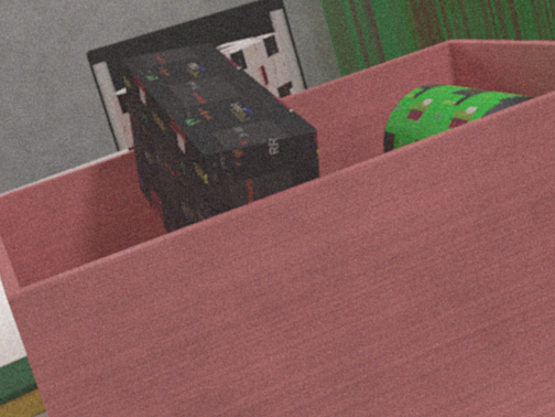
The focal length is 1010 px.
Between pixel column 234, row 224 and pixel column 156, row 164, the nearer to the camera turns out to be pixel column 234, row 224.
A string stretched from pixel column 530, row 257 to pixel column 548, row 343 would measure 4.9 centimetres.
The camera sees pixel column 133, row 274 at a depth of 46.4 centimetres.
